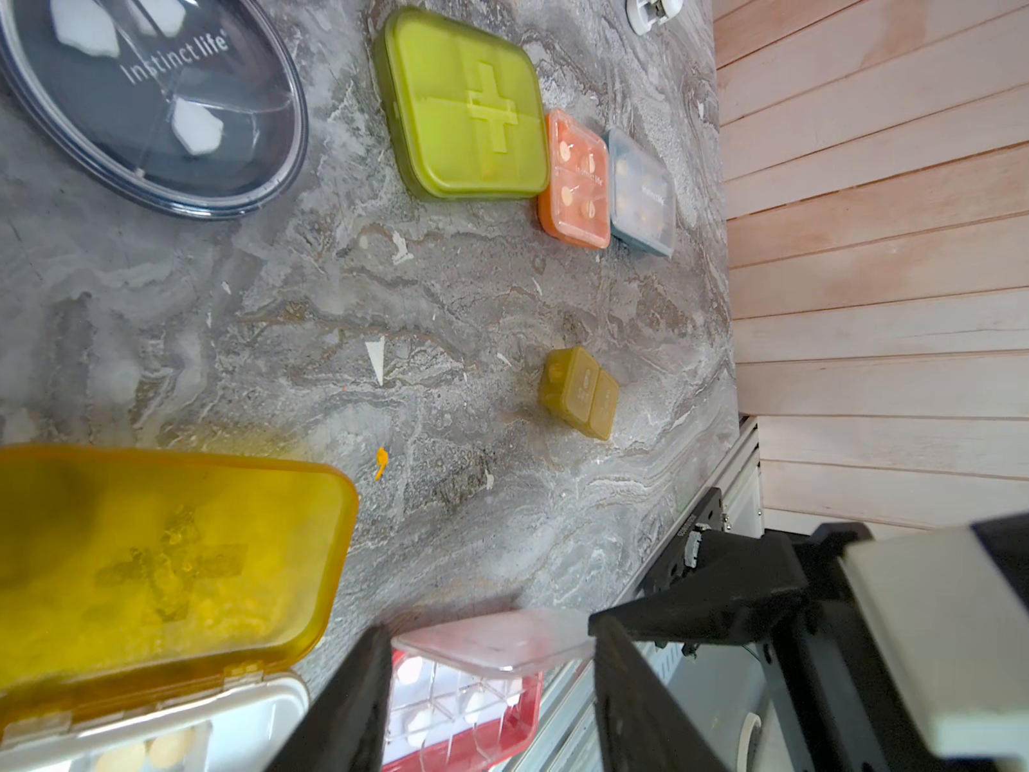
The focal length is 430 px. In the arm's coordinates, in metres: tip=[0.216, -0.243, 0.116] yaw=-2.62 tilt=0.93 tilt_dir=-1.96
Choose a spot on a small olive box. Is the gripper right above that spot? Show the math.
Small olive box: pixel (579, 392)
Where the gripper would land: (311, 551)
Error right in the picture ~ 0.155 m
Error up in the picture ~ 0.059 m
Picture right, in the arm's axes = (cos(yaw), sin(yaw)) = (cos(-2.62), sin(-2.62)) = (-0.867, -0.498)
Picture up, in the arm's axes = (-sin(yaw), cos(yaw)) = (0.498, -0.867)
Move = error right * picture right + error up * picture up = 0.155 * (-0.867, -0.498) + 0.059 * (0.498, -0.867) = (-0.105, -0.128) m
Target = tip + move = (0.216, -0.243) + (-0.105, -0.128) = (0.111, -0.371) m
Distance to move = sqrt((-0.105)**2 + (-0.128)**2) = 0.166 m
Lined up (within 0.02 m)? 0.166 >= 0.02, so no
